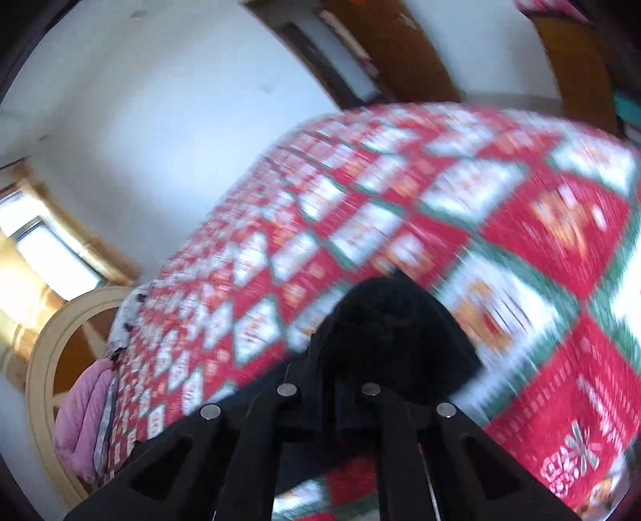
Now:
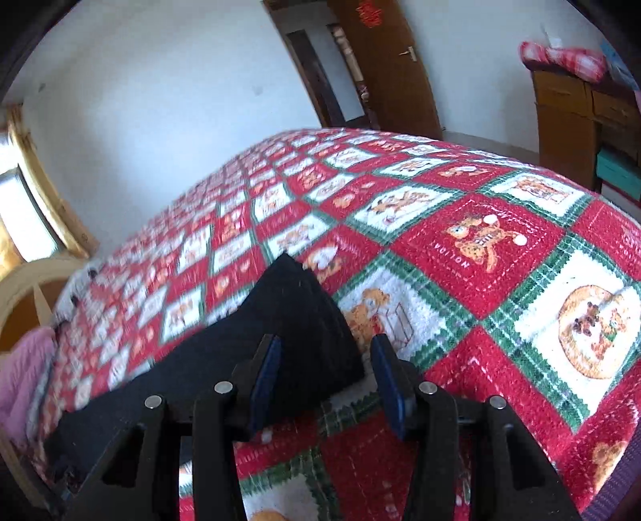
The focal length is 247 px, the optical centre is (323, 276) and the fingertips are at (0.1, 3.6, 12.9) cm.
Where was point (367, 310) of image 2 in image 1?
[474, 304]
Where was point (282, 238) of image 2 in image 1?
[348, 235]
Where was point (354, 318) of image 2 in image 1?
[462, 314]
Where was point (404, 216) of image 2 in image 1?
[480, 196]
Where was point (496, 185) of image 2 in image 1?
[557, 155]
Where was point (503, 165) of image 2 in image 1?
[550, 129]
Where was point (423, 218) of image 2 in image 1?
[501, 197]
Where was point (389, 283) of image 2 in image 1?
[490, 272]
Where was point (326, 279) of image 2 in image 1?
[419, 275]
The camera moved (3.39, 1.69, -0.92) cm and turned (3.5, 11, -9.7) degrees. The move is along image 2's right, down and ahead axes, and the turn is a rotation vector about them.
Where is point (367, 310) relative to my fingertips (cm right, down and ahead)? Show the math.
Same point in image 1: (474, 304)
Lens distortion: too large to triangulate
Estimated depth ≈ 14.8 cm
Right of the camera = (x − centre x) × depth / focal length = (367 − 323) × 14.8 / 247 = 2.6 cm
Down from the camera = (y − centre y) × depth / focal length = (310 − 276) × 14.8 / 247 = 2.0 cm
From the fingertips = (right, down, depth) − fingertips = (2.6, 2.0, 14.8) − (0.1, 3.6, 12.9) = (2.5, -1.6, 1.9) cm
Between the fingers? no
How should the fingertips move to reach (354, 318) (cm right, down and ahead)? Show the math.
Same point in image 1: (462, 314)
Lens distortion: too large to triangulate
Estimated depth ≈ 15.2 cm
Right of the camera = (x − centre x) × depth / focal length = (354 − 323) × 15.2 / 247 = 1.9 cm
Down from the camera = (y − centre y) × depth / focal length = (318 − 276) × 15.2 / 247 = 2.6 cm
From the fingertips = (right, down, depth) − fingertips = (1.9, 2.6, 15.2) − (0.1, 3.6, 12.9) = (1.8, -1.0, 2.3) cm
Between the fingers? no
